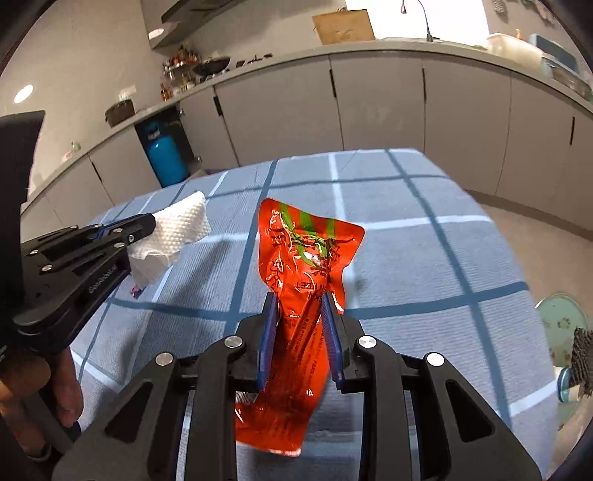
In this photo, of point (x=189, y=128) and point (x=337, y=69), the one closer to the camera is point (x=337, y=69).
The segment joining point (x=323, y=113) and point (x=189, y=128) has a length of 1.15m.
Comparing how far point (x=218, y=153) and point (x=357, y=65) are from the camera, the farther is point (x=218, y=153).
